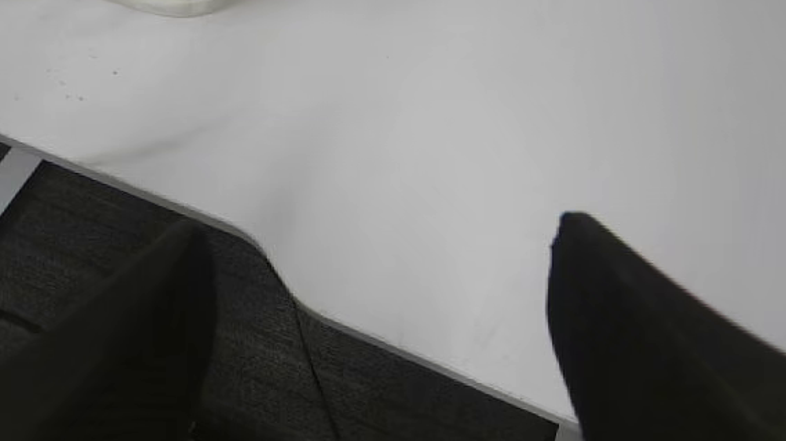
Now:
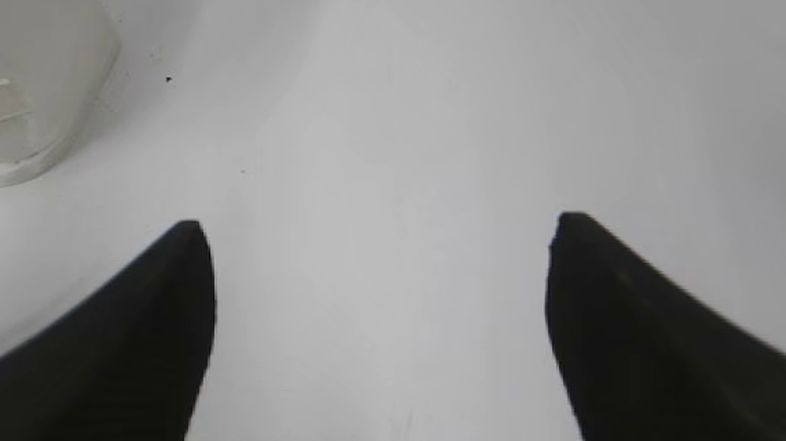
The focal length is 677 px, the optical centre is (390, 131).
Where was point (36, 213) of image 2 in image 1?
[196, 48]
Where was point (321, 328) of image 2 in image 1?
[427, 221]
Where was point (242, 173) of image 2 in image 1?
[386, 59]
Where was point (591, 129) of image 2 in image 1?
[758, 103]
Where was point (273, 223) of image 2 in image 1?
[404, 113]
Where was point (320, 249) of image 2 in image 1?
[443, 149]
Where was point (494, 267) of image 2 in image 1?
[613, 213]
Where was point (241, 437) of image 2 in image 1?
[333, 294]
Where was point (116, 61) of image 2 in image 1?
out of view
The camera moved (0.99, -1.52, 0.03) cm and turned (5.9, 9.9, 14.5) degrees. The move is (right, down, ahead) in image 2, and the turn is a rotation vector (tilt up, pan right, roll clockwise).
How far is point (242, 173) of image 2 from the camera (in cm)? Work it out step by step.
Match in image 1: (386, 59)
Lens distortion: small
Corrected for the turn = (386, 59) rotated by (-5.9, -9.9, -14.5) degrees = (260, 146)
Disparity in y = 146 − 173 = -27 px
Pixels from centre = 146 − 131 = 15 px
Depth = (focal length × move down − pixels from centre × move ahead) / disparity = (677 × (-1.52) − 15 × 0.03) / (-27) = (-1029.04 − 0.45) / (-27) = -1029.49 / (-27) = 38.1 cm
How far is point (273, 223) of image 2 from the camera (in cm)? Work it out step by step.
Match in image 1: (404, 113)
Lens distortion: small
Corrected for the turn = (404, 113) rotated by (-5.9, -9.9, -14.5) degrees = (291, 194)
Disparity in y = 194 − 223 = -29 px
Pixels from centre = 194 − 131 = 63 px
Depth = (focal length × move down − pixels from centre × move ahead) / disparity = (677 × (-1.52) − 63 × 0.03) / (-29) = (-1029.04 − 1.89) / (-29) = -1030.93 / (-29) = 35.5 cm
